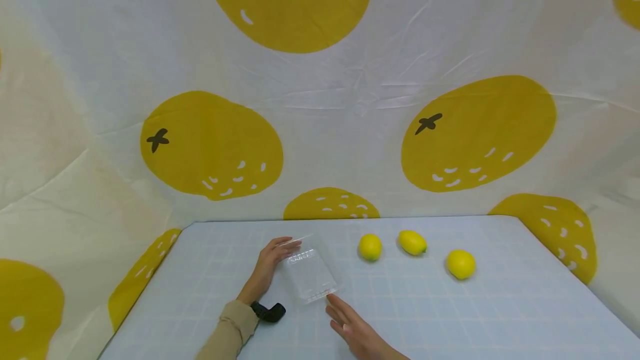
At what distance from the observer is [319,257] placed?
1.992ft

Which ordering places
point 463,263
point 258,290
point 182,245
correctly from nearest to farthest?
point 258,290 → point 463,263 → point 182,245

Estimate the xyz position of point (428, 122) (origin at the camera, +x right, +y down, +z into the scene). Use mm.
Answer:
(238, -141, 514)

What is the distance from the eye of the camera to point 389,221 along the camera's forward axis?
70.5cm

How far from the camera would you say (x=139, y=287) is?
51.8cm

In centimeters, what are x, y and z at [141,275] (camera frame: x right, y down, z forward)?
(-40.0, 23.8, 51.7)

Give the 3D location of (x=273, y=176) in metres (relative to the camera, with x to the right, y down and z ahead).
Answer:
(-0.128, -0.008, 0.623)

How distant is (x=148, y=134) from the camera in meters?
0.492

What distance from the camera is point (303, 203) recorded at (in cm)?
69.3

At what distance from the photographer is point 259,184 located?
2.095ft

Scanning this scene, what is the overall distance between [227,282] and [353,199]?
400 mm

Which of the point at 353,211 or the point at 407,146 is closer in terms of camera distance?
the point at 407,146

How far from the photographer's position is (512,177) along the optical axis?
619 millimetres

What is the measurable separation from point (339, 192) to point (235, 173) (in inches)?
11.30

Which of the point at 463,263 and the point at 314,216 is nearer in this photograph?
the point at 463,263

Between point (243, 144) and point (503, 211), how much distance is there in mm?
763

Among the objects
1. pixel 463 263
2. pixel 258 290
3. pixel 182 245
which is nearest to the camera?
pixel 258 290

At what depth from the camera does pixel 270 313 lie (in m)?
0.463

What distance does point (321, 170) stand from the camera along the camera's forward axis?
605 mm

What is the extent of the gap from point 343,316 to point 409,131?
0.449 m

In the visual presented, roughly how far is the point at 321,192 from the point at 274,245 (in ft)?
0.670

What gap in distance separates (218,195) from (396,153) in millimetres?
496
